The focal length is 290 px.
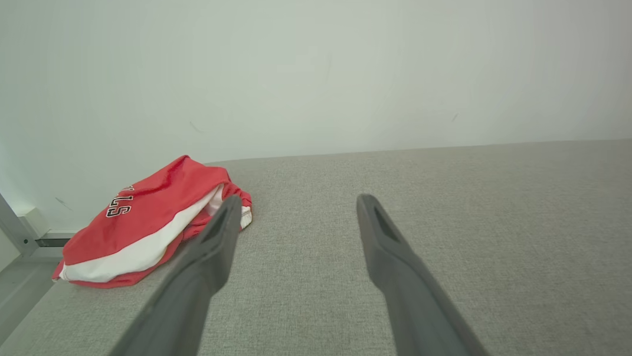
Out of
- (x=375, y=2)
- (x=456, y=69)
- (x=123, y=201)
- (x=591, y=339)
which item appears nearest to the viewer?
(x=591, y=339)

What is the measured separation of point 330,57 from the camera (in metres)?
0.589

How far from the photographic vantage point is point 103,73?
0.595m

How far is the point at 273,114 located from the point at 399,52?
11.15 inches

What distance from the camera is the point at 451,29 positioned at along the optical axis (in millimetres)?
568

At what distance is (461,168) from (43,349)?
0.520m

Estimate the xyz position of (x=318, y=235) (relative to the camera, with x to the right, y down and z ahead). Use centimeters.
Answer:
(0.2, 6.3, 31.0)

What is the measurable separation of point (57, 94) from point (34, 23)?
147mm

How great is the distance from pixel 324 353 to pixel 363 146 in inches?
20.38

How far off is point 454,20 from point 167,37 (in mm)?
558

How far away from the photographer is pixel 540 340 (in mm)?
208

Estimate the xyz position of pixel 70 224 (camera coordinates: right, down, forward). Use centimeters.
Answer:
(-73.7, 13.8, 78.4)

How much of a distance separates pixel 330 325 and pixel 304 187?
20.3 cm

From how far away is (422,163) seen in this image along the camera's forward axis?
0.444m

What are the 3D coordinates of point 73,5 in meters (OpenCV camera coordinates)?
(-0.485, -0.349, 0.537)

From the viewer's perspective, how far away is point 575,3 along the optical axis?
1.796 ft

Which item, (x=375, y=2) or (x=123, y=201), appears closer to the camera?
(x=123, y=201)

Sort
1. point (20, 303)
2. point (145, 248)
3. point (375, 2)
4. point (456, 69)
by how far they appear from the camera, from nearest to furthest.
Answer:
point (145, 248) < point (375, 2) < point (456, 69) < point (20, 303)

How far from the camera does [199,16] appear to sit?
553 mm

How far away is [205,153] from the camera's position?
2.232 ft

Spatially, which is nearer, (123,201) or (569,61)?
(123,201)

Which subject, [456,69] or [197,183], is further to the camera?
[456,69]

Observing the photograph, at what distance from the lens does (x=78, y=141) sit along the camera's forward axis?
66.5 centimetres
